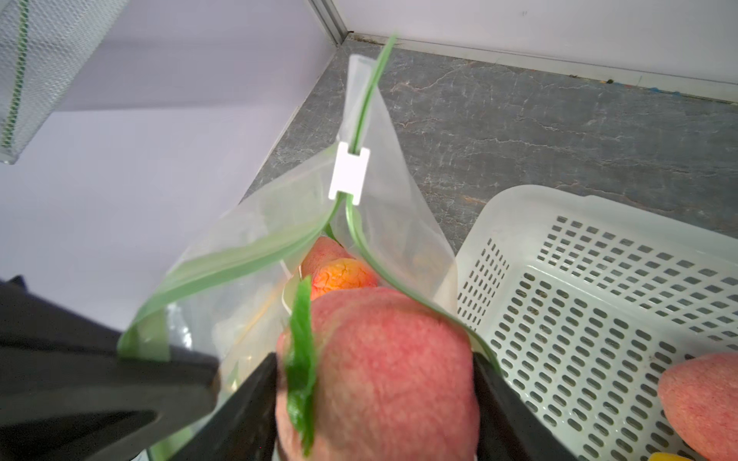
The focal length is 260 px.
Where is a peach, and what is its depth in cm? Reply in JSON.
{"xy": [383, 370], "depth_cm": 6.6}
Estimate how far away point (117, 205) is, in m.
0.45
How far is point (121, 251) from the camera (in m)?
0.48
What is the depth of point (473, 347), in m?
0.09
